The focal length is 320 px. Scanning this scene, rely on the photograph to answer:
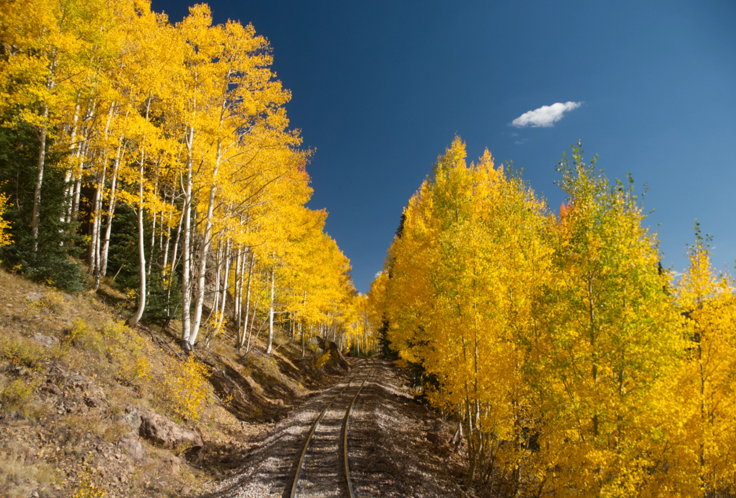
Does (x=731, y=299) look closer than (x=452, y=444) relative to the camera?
Yes

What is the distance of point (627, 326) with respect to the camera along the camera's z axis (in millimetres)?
6523

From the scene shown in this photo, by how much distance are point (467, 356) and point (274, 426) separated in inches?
298

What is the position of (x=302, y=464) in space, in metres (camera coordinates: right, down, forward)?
(-1.62, 5.34, 8.07)

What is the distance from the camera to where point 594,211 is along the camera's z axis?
734 centimetres

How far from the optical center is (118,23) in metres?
11.3

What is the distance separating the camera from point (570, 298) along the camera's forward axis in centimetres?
727

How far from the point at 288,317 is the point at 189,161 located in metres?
15.5

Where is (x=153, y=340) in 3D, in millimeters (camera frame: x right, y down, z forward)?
(-7012, 2988, 10641)

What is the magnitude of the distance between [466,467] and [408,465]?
3.24m

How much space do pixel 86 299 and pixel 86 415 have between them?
207 inches

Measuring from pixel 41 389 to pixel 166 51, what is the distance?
382 inches

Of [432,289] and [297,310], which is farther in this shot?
[297,310]

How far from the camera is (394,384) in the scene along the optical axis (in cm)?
2275

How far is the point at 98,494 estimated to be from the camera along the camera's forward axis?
16.9 ft

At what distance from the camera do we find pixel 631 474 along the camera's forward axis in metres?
6.25

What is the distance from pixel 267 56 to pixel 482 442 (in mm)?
14351

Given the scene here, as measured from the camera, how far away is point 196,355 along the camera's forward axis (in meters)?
12.0

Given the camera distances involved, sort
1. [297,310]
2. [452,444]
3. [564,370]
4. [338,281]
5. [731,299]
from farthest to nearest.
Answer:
1. [338,281]
2. [297,310]
3. [452,444]
4. [731,299]
5. [564,370]

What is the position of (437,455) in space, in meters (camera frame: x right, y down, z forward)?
(2.31, 6.90, 10.87)

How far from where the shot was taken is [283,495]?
6.58 metres

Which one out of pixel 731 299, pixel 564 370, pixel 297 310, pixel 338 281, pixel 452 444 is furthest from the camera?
pixel 338 281

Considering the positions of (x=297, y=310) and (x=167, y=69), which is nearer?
(x=167, y=69)
